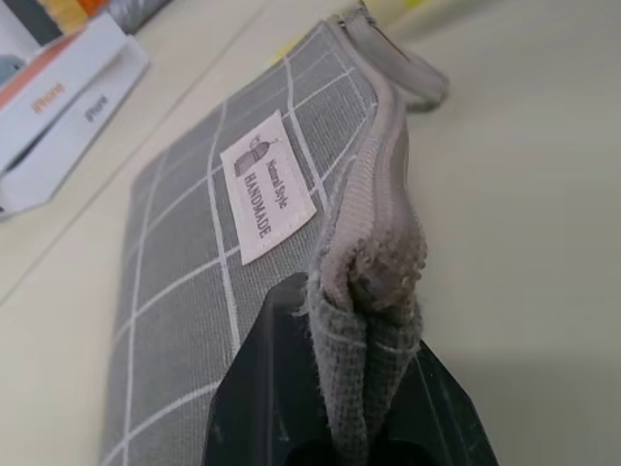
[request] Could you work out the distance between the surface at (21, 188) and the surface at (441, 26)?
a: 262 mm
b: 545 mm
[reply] a
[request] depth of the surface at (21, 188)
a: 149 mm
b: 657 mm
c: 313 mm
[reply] c
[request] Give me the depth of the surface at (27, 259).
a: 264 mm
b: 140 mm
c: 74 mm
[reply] a
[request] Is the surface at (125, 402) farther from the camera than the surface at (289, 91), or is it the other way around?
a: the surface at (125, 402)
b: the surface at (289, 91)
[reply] b
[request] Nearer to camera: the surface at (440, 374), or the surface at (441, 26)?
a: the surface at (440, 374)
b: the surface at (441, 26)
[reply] a
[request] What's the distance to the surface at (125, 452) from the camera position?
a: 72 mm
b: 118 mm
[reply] b
